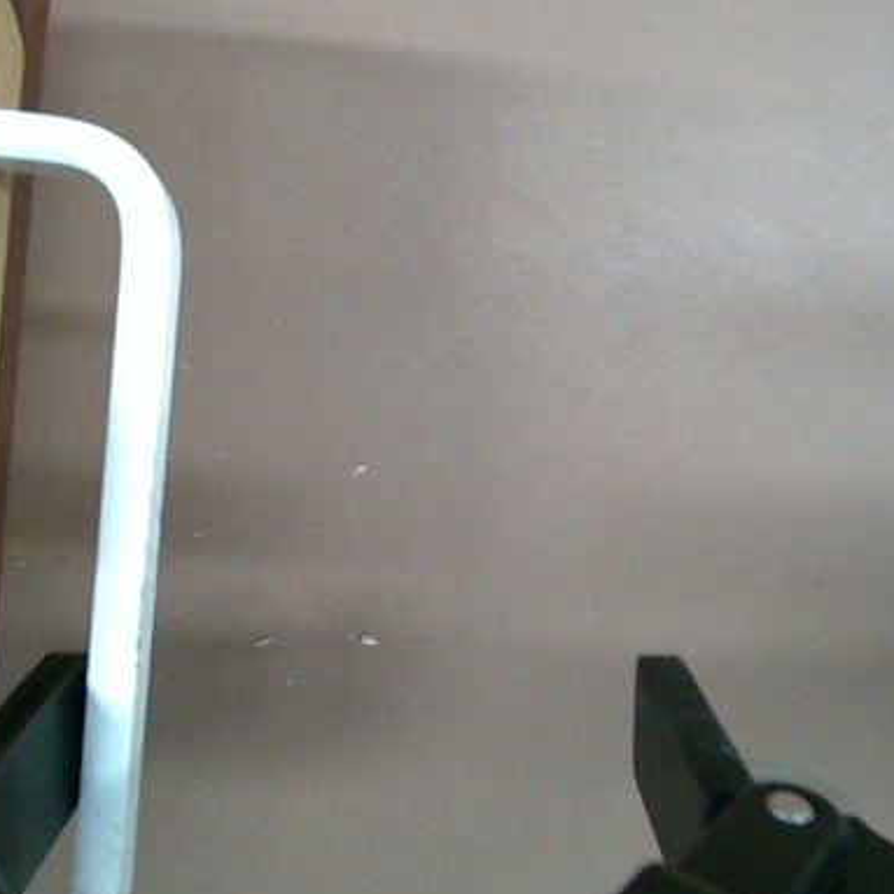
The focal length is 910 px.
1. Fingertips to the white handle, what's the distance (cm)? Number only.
11.2
